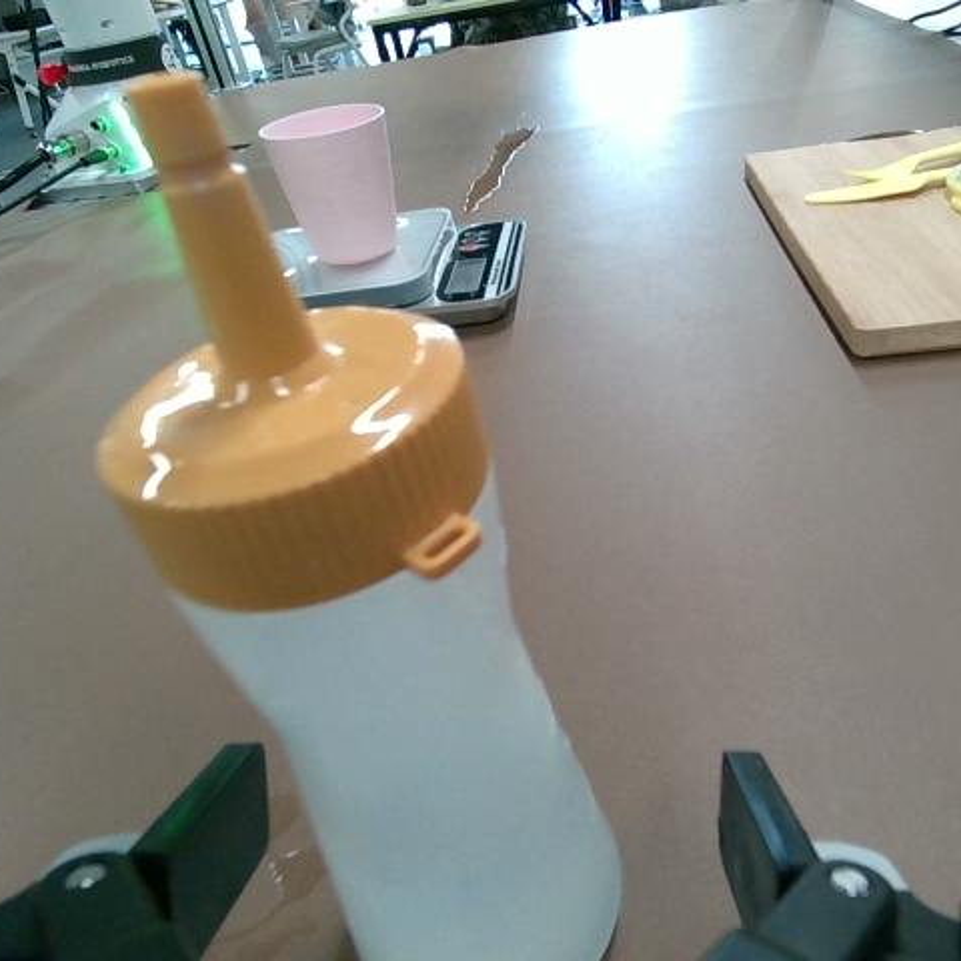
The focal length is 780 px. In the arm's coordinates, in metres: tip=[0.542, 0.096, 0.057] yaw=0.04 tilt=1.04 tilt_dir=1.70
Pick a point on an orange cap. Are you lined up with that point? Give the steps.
Orange cap: pixel (299, 461)
Where the gripper would land if lowered straight down: (500, 765)
Offset right in the picture ≈ -0.004 m
Offset up in the picture ≈ -0.020 m, ignoring height (the point only appears above the landing spot because of the viewpoint)
Picture right, in the arm's axes = (cos(yaw), sin(yaw)) = (cos(0.04), sin(0.04)) = (0.999, 0.040)
Picture up, in the arm's axes = (-sin(yaw), cos(yaw)) = (-0.040, 0.999)
Move = offset right × picture right + offset up × picture up = -0.004 × (0.999, 0.040) + (-0.020) × (-0.040, 0.999) = (-0.003, -0.020) m
Target = tip + move = (0.542, 0.096) + (-0.003, -0.020) = (0.539, 0.076) m
Length of the move = √((-0.003)² + (-0.020)²) = 0.02022 m
Lined up (within 0.02 m)? 0.02022 ≥ 0.02, so no
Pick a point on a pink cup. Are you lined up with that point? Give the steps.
Pink cup: pixel (331, 151)
Where the gripper would land if lowered straight down: (500, 765)
Offset right in the picture ≈ -0.109 m
Offset up in the picture ≈ 0.385 m
Picture right, in the arm's axes = (cos(yaw), sin(yaw)) = (cos(0.04), sin(0.04)) = (0.999, 0.040)
Picture up, in the arm's axes = (-sin(yaw), cos(yaw)) = (-0.040, 0.999)
Move = offset right × picture right + offset up × picture up = -0.109 × (0.999, 0.040) + 0.385 × (-0.040, 0.999) = (-0.124, 0.380) m
Target = tip + move = (0.542, 0.096) + (-0.124, 0.380) = (0.418, 0.476) m
Length of the move = √((-0.124)² + 0.380²) = 0.400 m
Lined up (within 0.02 m)? 0.400 ≥ 0.02, so no
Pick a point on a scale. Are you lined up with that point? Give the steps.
Scale: pixel (451, 271)
Where the gripper would land if lowered straight down: (500, 765)
Offset right in the picture ≈ -0.061 m
Offset up in the picture ≈ 0.407 m
Picture right, in the arm's axes = (cos(yaw), sin(yaw)) = (cos(0.04), sin(0.04)) = (0.999, 0.040)
Picture up, in the arm's axes = (-sin(yaw), cos(yaw)) = (-0.040, 0.999)
Move = offset right × picture right + offset up × picture up = -0.061 × (0.999, 0.040) + 0.407 × (-0.040, 0.999) = (-0.077, 0.404) m
Target = tip + move = (0.542, 0.096) + (-0.077, 0.404) = (0.465, 0.500) m
Length of the move = √((-0.077)² + 0.404²) = 0.411 m
Lined up (within 0.02 m)? 0.411 ≥ 0.02, so no
